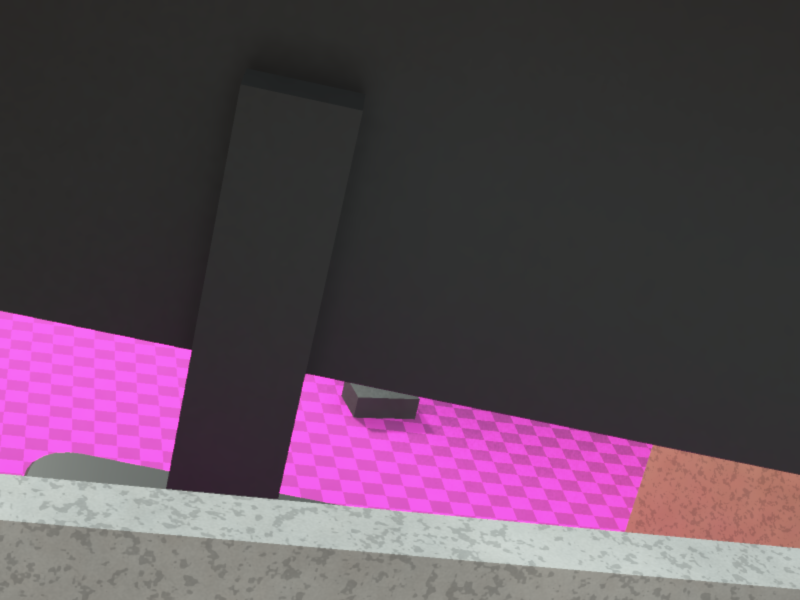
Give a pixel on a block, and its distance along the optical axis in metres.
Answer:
(378,402), 1.057 metres

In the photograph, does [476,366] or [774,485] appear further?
[774,485]

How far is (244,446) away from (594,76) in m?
0.243

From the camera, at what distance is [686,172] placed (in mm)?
758

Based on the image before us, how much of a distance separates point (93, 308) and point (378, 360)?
0.141 metres

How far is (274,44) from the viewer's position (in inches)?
29.05

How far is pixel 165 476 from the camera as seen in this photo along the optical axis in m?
0.925

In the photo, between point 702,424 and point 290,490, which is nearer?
point 702,424

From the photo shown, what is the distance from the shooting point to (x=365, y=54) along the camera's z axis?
0.739 meters

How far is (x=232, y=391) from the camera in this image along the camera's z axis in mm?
781

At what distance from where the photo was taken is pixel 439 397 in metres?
0.809

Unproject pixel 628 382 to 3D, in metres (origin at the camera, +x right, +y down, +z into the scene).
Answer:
(0.112, 0.041, 0.804)

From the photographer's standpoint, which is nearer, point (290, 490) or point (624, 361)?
point (624, 361)

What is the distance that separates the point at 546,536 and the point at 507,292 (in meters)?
0.364

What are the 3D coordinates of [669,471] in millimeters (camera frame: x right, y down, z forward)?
(156, 99, 943)

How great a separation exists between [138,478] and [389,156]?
0.886 feet

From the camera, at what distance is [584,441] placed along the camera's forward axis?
1.096 metres

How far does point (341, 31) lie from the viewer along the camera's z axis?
735 millimetres
